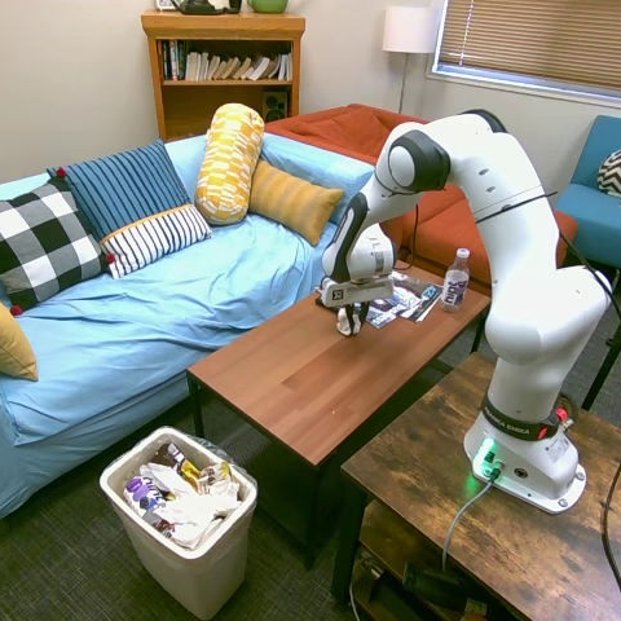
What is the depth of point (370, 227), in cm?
109.0
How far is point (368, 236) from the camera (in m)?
1.24
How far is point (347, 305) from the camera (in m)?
1.41
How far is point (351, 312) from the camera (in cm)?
142.3
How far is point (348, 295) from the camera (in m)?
1.38
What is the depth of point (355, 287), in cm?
137.7
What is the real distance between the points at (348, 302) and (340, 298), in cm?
2.8
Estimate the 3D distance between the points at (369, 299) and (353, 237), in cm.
32.9
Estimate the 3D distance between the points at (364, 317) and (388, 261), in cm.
26.6
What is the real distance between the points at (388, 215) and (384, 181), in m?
0.07
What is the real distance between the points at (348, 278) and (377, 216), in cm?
18.4
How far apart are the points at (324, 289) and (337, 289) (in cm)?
3.4
